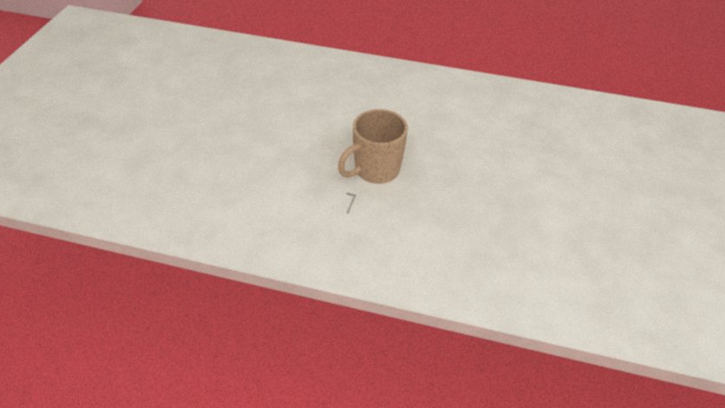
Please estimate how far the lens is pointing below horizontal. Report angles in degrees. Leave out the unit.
48
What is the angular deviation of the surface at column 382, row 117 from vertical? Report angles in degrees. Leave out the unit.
1
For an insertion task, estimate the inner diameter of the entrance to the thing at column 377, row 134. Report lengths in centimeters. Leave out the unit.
8
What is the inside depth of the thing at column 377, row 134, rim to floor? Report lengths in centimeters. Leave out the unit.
8
